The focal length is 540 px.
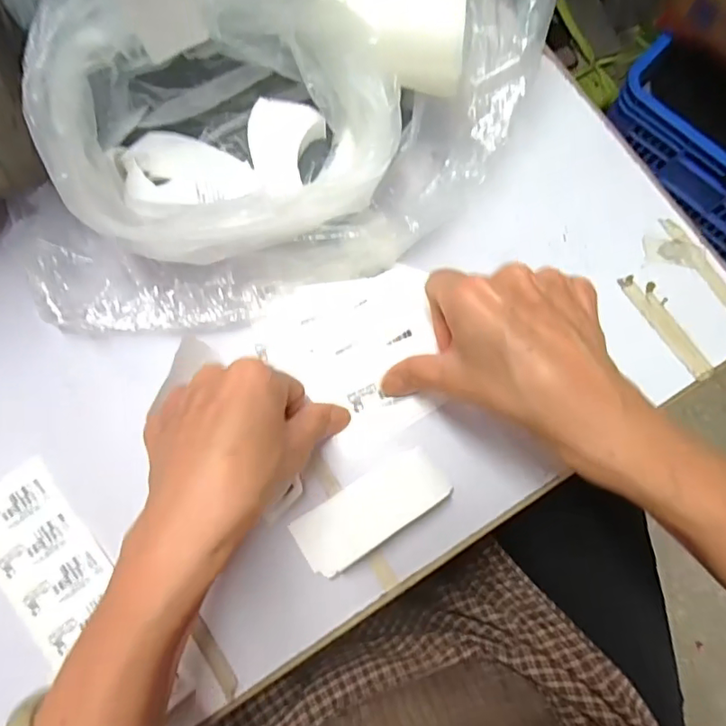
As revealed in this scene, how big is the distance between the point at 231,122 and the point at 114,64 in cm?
8.1

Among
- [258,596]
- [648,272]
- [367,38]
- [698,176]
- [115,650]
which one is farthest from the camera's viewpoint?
[698,176]

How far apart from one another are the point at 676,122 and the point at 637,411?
0.846m

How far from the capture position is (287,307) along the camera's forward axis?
0.318 metres

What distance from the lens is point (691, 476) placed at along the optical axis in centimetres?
22.8

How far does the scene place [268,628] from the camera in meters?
0.300

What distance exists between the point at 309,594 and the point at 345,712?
0.109m

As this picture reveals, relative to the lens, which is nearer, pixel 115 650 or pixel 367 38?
pixel 115 650

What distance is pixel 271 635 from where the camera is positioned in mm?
300

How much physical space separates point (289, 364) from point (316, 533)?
0.101m

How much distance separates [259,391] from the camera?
252 mm

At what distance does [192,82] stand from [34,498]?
0.252 m

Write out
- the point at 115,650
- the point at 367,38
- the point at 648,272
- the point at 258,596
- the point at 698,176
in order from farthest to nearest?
the point at 698,176
the point at 648,272
the point at 258,596
the point at 367,38
the point at 115,650

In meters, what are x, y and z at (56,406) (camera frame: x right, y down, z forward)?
(-0.183, 0.026, 0.320)

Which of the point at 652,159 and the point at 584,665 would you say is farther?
the point at 652,159

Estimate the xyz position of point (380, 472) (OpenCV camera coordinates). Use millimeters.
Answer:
(10, 64, 314)

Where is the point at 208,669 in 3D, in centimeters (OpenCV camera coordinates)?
(-8.5, 16.9, 29.6)

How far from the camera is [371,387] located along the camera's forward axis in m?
0.317

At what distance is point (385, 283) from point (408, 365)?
0.185 feet

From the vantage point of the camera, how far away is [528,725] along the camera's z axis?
329mm

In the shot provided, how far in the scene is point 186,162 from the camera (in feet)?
1.035

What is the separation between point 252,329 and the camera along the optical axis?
32.9cm

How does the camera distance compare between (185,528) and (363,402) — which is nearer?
(185,528)
